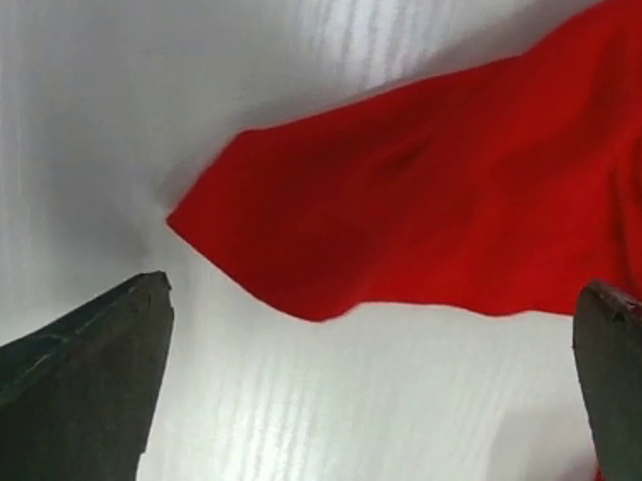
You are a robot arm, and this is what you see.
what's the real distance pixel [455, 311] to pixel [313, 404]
~4.5 cm

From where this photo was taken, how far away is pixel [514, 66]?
~16.0 cm

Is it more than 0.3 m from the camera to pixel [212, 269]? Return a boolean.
false

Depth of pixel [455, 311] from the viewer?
~19.5 cm

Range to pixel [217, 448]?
~19.1 cm

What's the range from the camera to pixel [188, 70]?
~14.1 cm

